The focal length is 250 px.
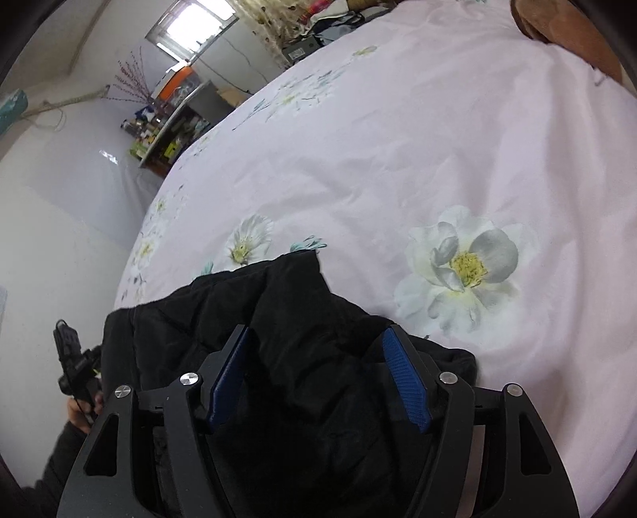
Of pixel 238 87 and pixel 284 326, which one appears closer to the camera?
pixel 284 326

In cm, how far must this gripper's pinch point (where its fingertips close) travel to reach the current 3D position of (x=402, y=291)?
7.3

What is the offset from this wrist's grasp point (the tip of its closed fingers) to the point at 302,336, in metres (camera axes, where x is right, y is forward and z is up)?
(-0.009, 0.002, -0.002)

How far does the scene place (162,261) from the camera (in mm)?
519

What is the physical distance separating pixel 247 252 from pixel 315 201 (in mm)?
112

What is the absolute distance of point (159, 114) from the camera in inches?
52.31

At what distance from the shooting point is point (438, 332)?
0.139 metres

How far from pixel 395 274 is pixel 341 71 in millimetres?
498

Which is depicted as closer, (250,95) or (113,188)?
(113,188)

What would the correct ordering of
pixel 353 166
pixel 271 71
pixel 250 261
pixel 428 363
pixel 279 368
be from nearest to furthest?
pixel 428 363, pixel 279 368, pixel 353 166, pixel 250 261, pixel 271 71

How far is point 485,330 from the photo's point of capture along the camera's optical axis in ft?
0.393

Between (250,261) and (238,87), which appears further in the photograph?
(238,87)

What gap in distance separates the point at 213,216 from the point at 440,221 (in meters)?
0.395

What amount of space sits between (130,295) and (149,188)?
4.216 ft

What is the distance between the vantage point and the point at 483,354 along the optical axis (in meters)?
0.114

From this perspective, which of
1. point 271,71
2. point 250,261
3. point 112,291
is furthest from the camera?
point 271,71

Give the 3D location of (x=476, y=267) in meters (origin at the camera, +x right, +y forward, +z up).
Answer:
(0.107, 0.138, -0.001)

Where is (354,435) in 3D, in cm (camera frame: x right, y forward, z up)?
(1.9, 10.2, -8.6)

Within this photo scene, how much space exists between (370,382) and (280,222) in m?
0.220

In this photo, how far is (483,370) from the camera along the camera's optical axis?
0.361 ft

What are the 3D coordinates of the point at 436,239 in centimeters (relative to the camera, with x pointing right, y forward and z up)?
(8.8, 16.4, 2.0)

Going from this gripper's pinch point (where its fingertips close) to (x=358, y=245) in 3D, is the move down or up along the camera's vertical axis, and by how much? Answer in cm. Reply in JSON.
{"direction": "up", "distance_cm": 5.4}

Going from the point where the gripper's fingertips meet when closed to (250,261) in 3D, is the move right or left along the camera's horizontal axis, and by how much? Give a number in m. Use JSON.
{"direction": "left", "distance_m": 0.082}

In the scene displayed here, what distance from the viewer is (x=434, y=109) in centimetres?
21.3

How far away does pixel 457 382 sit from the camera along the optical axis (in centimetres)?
6.6

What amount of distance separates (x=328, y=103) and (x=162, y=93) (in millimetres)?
1691

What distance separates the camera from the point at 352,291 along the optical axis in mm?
192
